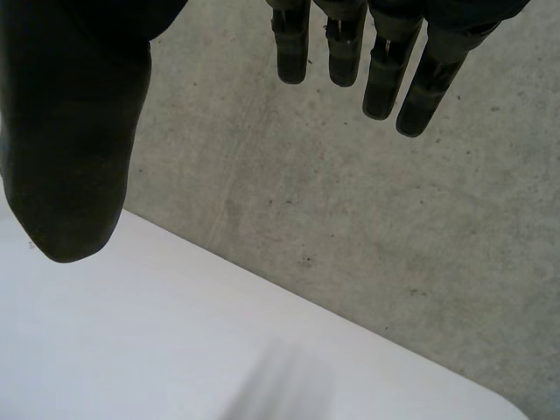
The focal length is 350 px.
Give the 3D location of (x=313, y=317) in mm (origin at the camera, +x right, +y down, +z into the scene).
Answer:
(67, 202, 631)

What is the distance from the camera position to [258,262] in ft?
2.33

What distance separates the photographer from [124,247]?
0.62 m

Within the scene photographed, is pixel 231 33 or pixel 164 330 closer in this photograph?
pixel 164 330

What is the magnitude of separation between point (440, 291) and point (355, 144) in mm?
303

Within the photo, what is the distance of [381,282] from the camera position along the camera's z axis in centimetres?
64.1

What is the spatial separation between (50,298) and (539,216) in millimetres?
728

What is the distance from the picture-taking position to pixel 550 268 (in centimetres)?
55.6

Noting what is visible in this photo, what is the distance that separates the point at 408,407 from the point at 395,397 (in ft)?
0.06

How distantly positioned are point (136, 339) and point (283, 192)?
36.8 cm

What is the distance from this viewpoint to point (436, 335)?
62.2 cm

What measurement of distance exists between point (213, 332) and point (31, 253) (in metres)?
0.29

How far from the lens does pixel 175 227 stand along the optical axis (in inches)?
29.83

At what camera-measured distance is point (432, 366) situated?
612 millimetres

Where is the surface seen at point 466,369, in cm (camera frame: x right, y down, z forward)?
(34.1, 29.2, 61.3)

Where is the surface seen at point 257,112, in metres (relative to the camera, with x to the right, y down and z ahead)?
(-0.037, -0.184, 0.671)

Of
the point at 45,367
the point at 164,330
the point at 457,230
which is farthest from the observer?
the point at 457,230

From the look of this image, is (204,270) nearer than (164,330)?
No

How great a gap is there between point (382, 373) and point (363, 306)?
133mm

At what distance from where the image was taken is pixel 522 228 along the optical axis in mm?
561

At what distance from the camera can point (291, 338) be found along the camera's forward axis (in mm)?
550

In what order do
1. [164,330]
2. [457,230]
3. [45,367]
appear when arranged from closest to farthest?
[45,367]
[164,330]
[457,230]
